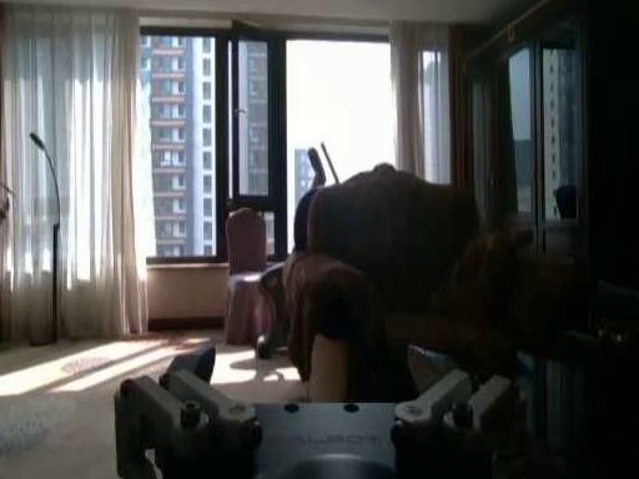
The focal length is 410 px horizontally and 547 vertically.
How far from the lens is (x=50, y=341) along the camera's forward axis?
138.58 inches

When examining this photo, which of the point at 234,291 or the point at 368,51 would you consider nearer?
the point at 234,291

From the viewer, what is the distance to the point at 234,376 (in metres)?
2.753

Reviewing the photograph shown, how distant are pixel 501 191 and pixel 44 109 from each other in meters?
4.283

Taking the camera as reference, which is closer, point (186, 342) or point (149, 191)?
point (186, 342)

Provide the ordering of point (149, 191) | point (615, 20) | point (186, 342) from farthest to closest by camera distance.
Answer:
point (149, 191)
point (186, 342)
point (615, 20)

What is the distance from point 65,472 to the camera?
5.436 ft

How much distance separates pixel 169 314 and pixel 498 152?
3.297m

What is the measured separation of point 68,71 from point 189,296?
1974 mm

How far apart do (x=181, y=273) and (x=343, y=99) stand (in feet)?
7.099

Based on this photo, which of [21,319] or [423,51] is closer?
[21,319]

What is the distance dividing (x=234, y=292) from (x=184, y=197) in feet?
3.529

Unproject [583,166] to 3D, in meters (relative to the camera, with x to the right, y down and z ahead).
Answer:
(1.737, -0.364, 2.801)

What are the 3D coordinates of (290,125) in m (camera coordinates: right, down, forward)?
(-0.315, -0.897, 4.239)

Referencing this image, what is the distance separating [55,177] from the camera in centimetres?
359.2

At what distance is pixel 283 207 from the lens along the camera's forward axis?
420.0cm

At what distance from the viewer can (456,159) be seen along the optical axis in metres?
4.227

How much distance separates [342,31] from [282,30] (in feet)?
2.115

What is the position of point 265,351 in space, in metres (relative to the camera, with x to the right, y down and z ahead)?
(-0.425, 0.646, 3.137)

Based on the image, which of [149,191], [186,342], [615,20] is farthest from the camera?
[149,191]

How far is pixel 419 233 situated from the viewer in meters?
2.269

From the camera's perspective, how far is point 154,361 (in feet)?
9.793

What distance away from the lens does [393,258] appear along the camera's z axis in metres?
2.212
